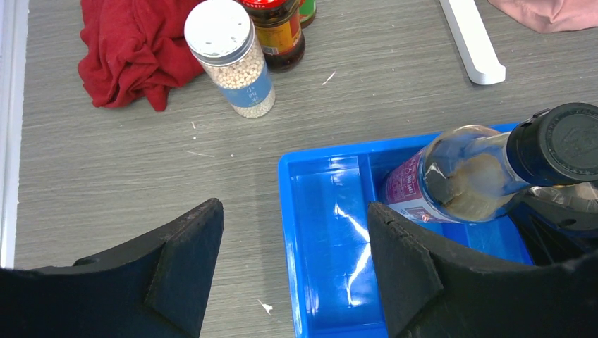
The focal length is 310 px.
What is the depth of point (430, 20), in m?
0.400
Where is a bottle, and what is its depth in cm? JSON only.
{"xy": [455, 184], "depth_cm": 18.7}
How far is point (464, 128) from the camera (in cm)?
19.8
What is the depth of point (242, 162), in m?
0.386
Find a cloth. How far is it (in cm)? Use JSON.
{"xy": [139, 63], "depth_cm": 35.0}
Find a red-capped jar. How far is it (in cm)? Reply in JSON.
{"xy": [273, 13], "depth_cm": 28.8}
